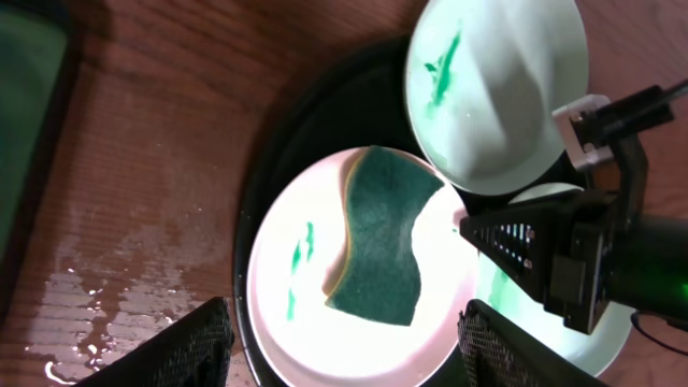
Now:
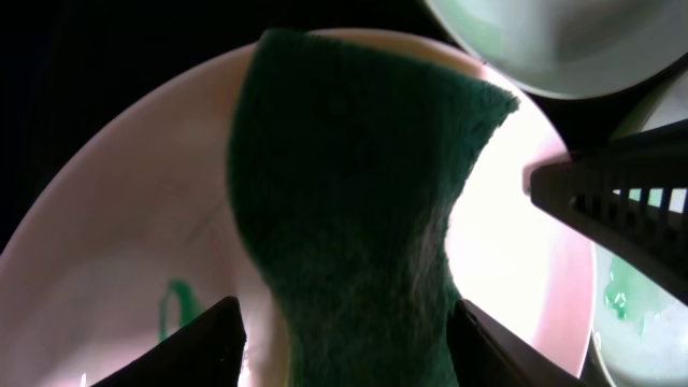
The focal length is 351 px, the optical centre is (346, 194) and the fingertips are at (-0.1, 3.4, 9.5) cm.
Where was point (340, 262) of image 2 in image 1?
[379, 219]
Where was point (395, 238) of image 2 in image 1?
[396, 218]
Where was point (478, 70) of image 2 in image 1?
[434, 172]
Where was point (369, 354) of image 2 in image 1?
[381, 254]
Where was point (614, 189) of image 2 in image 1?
[487, 227]
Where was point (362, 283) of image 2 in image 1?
[385, 227]
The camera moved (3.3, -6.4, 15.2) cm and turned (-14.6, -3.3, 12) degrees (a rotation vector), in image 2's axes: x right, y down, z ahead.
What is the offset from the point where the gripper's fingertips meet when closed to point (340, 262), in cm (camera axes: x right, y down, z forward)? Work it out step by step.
In image 1: (379, 219)
Lens distortion: small
With the camera's turn undone = (379, 219) rotated by (14.6, 3.3, -12) degrees = (395, 119)
Parallax in y = 119 - 262 = -143 px
Pixels from centre = 119 - 194 = -75 px
Depth = (focal length * move down - pixels from centre * move ahead) / parallax = (351 * (-6.4) - (-75) * 15.2) / (-143) = (-2246.4 - (-1140)) / (-143) = -1106.4 / (-143) = 7.7 cm
Right of the camera = (x - centre x) * depth / focal length = (340 - 346) * 7.7 / 351 = -0.1 cm
Down from the camera = (y - centre y) * depth / focal length = (262 - 194) * 7.7 / 351 = 1.5 cm
Offset = (right, down, depth) - fingertips = (-0.1, 1.5, 7.7) - (-0.1, 3.4, 9.5) = (0.0, -1.9, -1.8) cm
Between the fingers? no
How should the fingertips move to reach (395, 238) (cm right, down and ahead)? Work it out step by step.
In image 1: (396, 218)
Lens distortion: small
With the camera's turn undone = (396, 218) rotated by (14.6, 3.3, -12) degrees = (412, 115)
Parallax in y = 115 - 238 = -123 px
Pixels from centre = 115 - 194 = -79 px
Depth = (focal length * move down - pixels from centre * move ahead) / parallax = (351 * (-6.4) - (-79) * 15.2) / (-123) = (-2246.4 - (-1200.8)) / (-123) = -1045.6 / (-123) = 8.5 cm
Right of the camera = (x - centre x) * depth / focal length = (395 - 346) * 8.5 / 351 = 1.2 cm
Down from the camera = (y - centre y) * depth / focal length = (238 - 194) * 8.5 / 351 = 1.1 cm
Offset = (right, down, depth) - fingertips = (1.2, 1.1, 8.5) - (-0.1, 3.4, 9.5) = (1.3, -2.3, -1.0) cm
Between the fingers? no
